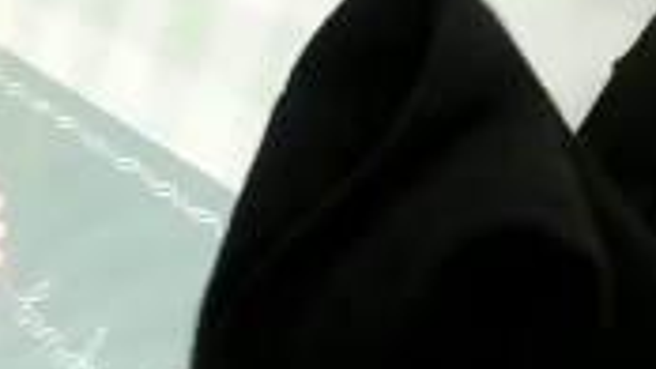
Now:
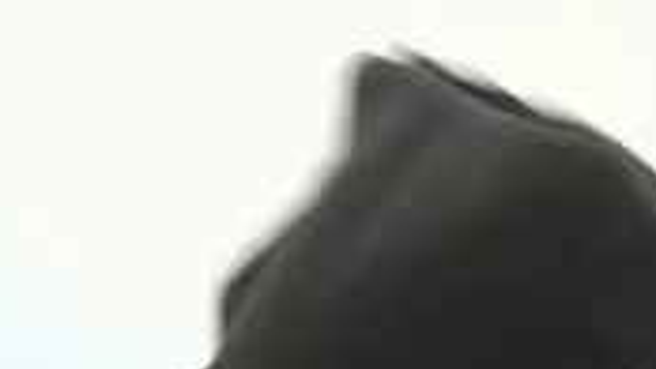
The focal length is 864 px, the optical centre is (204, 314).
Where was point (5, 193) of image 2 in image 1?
[99, 49]
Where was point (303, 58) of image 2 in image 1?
out of view
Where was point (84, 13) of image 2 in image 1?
out of view
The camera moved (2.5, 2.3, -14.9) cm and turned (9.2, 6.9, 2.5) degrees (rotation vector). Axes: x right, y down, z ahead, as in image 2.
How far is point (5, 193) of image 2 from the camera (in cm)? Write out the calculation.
Match in image 1: (99, 49)
Lens distortion: small
With the camera's turn undone = (99, 49) rotated by (-9.2, -6.9, -2.5) degrees = (-12, 198)
Parallax in x = -12 − 5 = -17 px
Pixels from centre = -12 − 204 = -216 px
Depth = (focal length × move right − pixels from centre × move ahead) ÷ parallax = (864 × 2.5 − (-216) × (-14.9)) ÷ (-17) = (2160 − 3218.4) ÷ (-17) = -1058.4 ÷ (-17) = 62.3 cm
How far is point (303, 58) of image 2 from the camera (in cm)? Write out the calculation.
Match in image 1: out of view, so can't triangulate
Depth ≈ 44.5 cm
